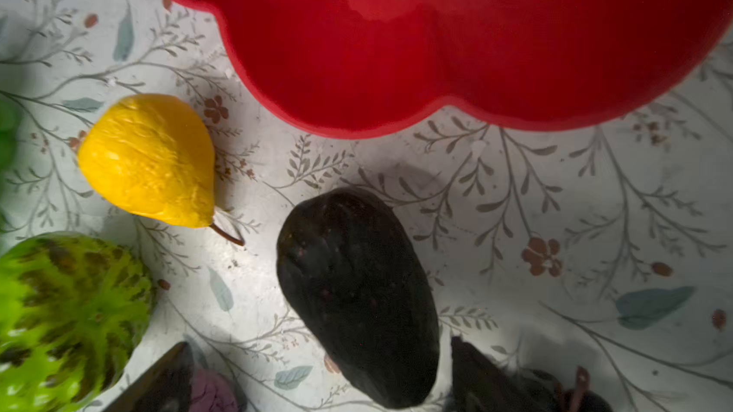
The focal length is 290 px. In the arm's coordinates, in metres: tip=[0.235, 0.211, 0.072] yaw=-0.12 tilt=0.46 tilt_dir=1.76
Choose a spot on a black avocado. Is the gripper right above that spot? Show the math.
Black avocado: at (356, 295)
Spot straight below the gripper: (327, 339)
Gap right in the image ≈ 0.011 m
Gap up in the image ≈ 0.016 m
Image right, in the arm's axes = (cos(yaw), sin(yaw)) = (cos(-0.12), sin(-0.12)) = (0.993, -0.120)
Image up, in the arm's axes = (-sin(yaw), cos(yaw)) = (0.120, 0.993)
Move = gap right · image right + gap up · image up = 0.011 · (0.993, -0.120) + 0.016 · (0.120, 0.993) = (0.013, 0.015) m
Target = tip + move = (0.235, 0.211) + (0.013, 0.015) = (0.248, 0.226) m
Length of the move = √(0.013² + 0.015²) = 0.01985 m
Lined up (within 0.02 m)? 0.01985 < 0.02, so yes
